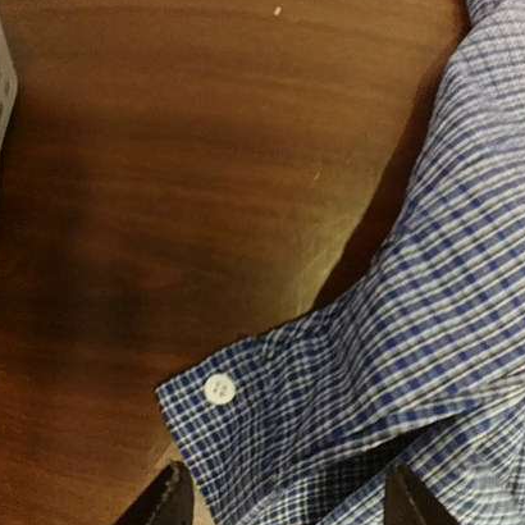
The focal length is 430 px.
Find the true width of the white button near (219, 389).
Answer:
13 millimeters
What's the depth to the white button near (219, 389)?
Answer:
164 millimeters
